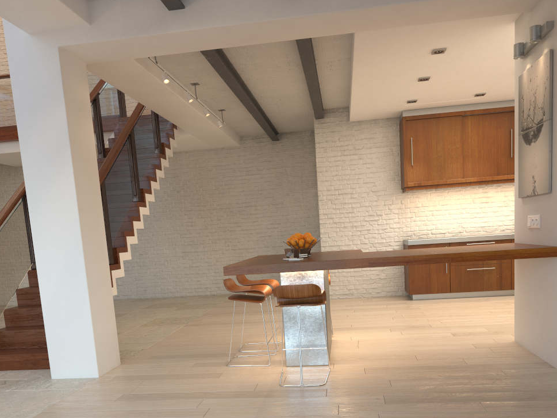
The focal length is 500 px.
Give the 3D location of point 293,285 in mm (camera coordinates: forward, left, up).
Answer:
(3638, -109, -555)

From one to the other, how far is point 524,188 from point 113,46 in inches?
141

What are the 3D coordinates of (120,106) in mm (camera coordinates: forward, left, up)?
(8844, 2631, 1659)

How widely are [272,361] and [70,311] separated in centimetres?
181

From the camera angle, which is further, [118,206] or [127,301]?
[127,301]

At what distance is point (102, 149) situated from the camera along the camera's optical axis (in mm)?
7893

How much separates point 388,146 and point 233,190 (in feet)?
10.8

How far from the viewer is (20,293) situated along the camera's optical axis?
5.51m

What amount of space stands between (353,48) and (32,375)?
4.28 meters

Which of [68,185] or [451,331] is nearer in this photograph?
[68,185]

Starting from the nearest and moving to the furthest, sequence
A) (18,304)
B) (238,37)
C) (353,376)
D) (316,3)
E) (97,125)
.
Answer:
(353,376)
(316,3)
(238,37)
(18,304)
(97,125)

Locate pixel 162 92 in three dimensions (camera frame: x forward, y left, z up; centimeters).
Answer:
(624, 135, 132)

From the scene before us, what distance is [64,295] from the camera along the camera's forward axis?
4.27 m

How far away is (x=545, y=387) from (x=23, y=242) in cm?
537

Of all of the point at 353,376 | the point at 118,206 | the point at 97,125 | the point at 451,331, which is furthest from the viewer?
the point at 97,125

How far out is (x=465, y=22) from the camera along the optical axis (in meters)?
4.63

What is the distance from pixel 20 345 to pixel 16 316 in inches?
16.0

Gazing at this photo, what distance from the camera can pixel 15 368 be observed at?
15.4ft

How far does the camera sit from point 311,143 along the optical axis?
32.6 ft

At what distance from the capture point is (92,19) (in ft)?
14.2

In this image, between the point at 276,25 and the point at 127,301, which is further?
the point at 127,301

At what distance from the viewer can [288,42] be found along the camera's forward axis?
546 cm

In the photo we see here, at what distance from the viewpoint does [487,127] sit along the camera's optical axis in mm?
7672
